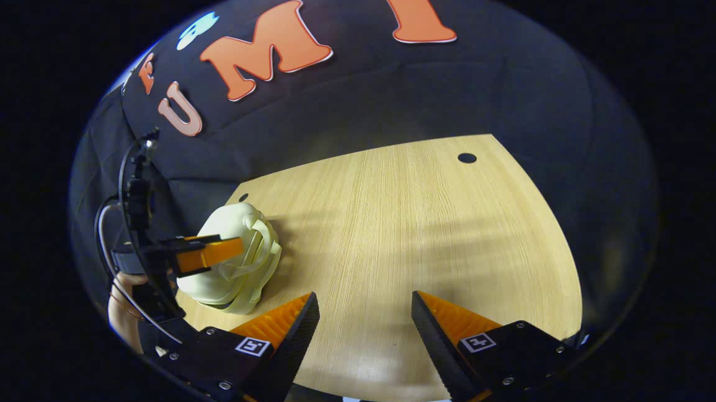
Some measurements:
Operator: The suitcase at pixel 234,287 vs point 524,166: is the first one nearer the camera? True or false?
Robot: True.
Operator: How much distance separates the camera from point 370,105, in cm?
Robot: 50.1 cm.
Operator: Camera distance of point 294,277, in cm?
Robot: 38.3 cm.
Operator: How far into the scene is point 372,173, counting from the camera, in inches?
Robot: 22.1 in.
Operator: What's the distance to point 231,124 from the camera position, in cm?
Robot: 53.3 cm.
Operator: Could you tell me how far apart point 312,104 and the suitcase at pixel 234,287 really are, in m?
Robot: 0.539 m.
